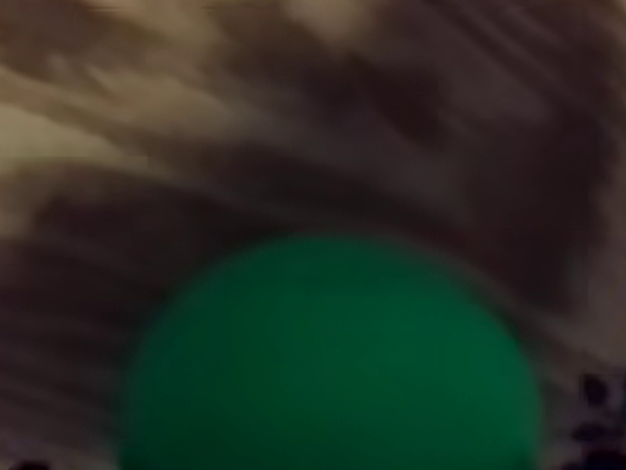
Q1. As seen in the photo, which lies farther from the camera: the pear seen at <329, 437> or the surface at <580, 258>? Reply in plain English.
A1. My answer is the surface at <580, 258>.

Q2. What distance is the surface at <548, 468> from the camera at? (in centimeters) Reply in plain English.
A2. About 16.1 cm.

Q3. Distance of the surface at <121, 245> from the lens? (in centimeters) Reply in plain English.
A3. 15.2 cm.

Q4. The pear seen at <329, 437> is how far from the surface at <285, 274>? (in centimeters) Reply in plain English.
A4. Roughly 2.3 cm in a straight line.

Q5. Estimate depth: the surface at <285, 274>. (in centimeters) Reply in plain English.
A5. Around 11.8 cm.

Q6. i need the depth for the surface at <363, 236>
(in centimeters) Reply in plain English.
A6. It's roughly 15.3 cm from the lens.

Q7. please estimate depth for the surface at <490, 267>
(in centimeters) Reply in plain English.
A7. It's 15.4 cm away.

